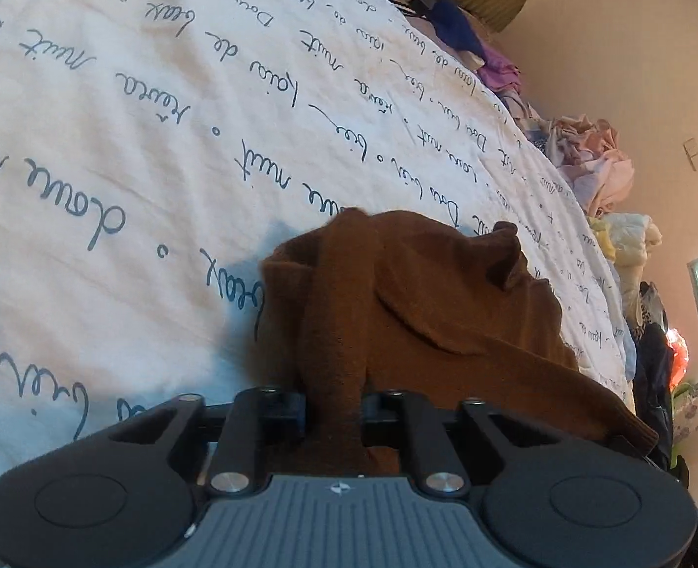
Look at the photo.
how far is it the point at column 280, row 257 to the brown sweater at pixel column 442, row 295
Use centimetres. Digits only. 12.2
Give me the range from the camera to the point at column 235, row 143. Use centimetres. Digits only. 16.5
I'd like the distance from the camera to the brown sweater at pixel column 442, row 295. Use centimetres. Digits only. 23.7
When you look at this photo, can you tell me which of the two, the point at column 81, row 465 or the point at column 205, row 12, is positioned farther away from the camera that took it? point at column 205, row 12
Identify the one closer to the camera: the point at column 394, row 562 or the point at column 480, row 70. point at column 394, row 562
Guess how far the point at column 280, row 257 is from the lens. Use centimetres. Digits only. 16.1
